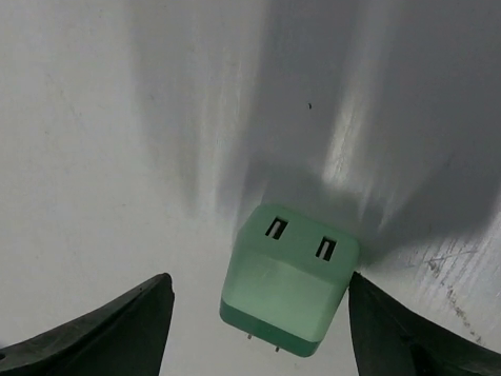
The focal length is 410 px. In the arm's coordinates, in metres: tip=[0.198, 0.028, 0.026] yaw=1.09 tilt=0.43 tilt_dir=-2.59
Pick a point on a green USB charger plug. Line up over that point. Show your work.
Green USB charger plug: at (292, 265)
Spot straight below the gripper: (258, 286)
Error right in the picture ≈ 0.013 m
Error up in the picture ≈ 0.016 m
Picture right, in the arm's axes = (cos(yaw), sin(yaw)) = (cos(1.09), sin(1.09)) = (0.462, 0.887)
Picture up, in the arm's axes = (-sin(yaw), cos(yaw)) = (-0.887, 0.462)
Move = error right * picture right + error up * picture up = 0.013 * (0.462, 0.887) + 0.016 * (-0.887, 0.462) = (-0.008, 0.019) m
Target = tip + move = (0.198, 0.028) + (-0.008, 0.019) = (0.190, 0.047) m
Length of the move = sqrt((-0.008)^2 + 0.019^2) = 0.021 m
Lined up before the move (within 0.02 m)? 0.021 >= 0.02, so no
